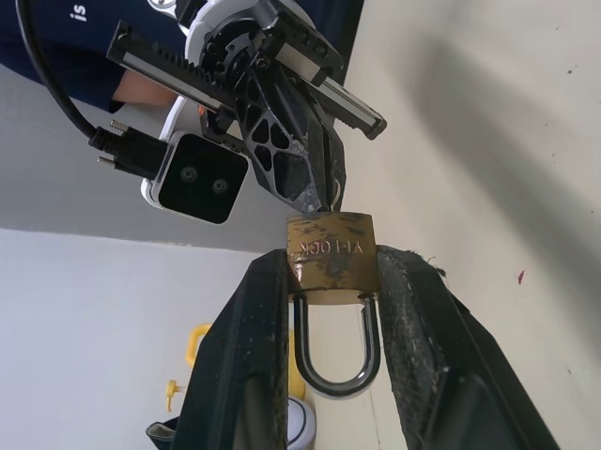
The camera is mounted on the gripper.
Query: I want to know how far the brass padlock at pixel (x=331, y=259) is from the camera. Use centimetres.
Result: 9.4 centimetres
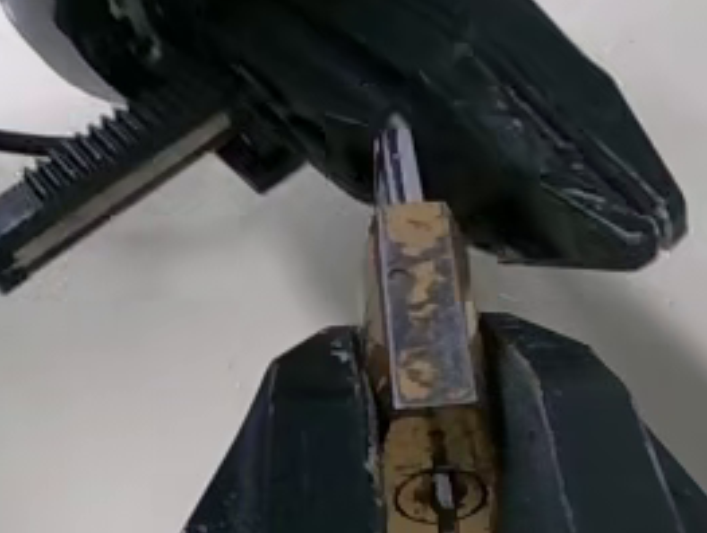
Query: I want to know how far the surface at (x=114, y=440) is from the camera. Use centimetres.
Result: 25.5 centimetres
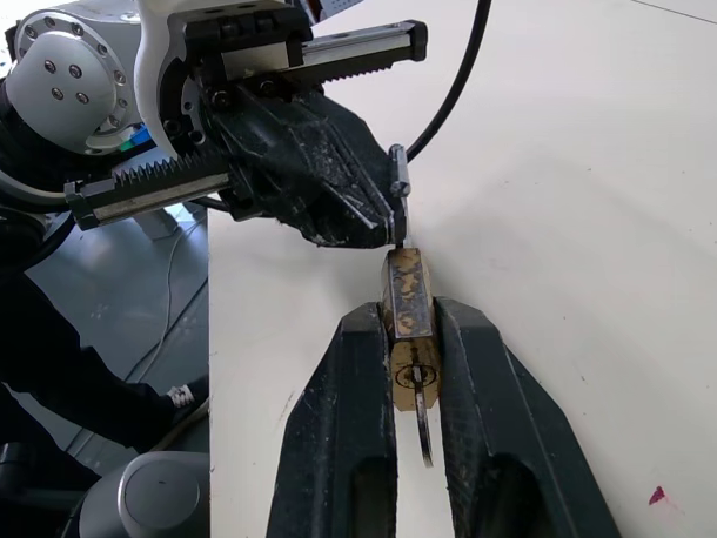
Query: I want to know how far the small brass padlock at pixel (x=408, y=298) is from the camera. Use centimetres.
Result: 8.9 centimetres
